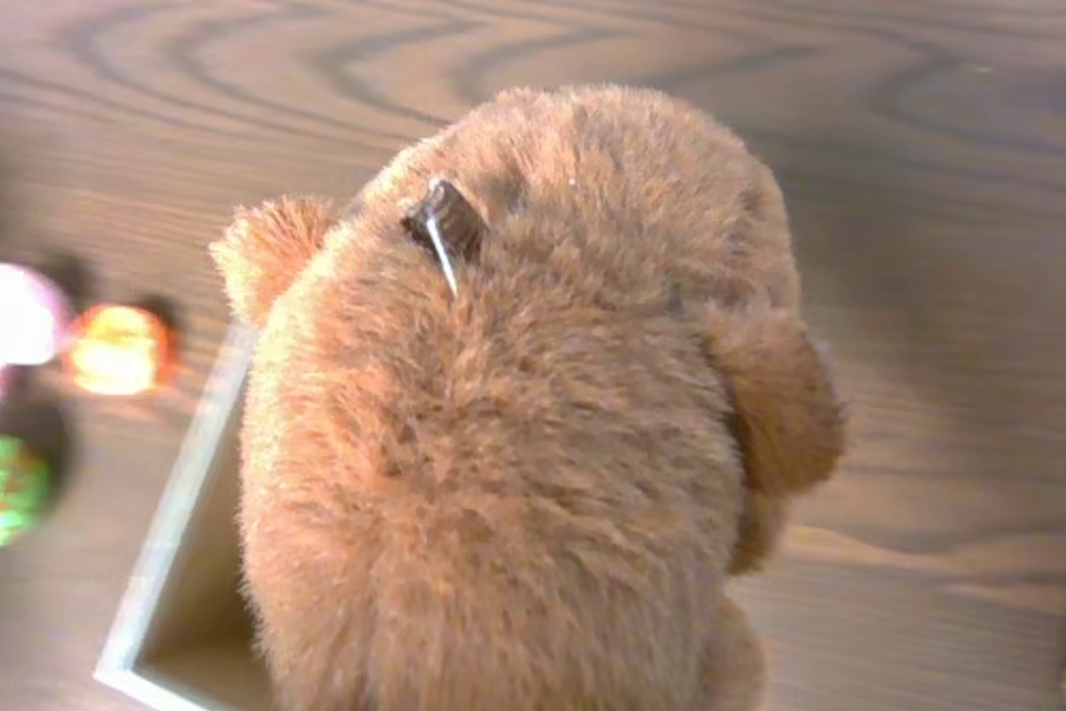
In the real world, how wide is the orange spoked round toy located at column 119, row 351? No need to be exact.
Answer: 0.06 meters
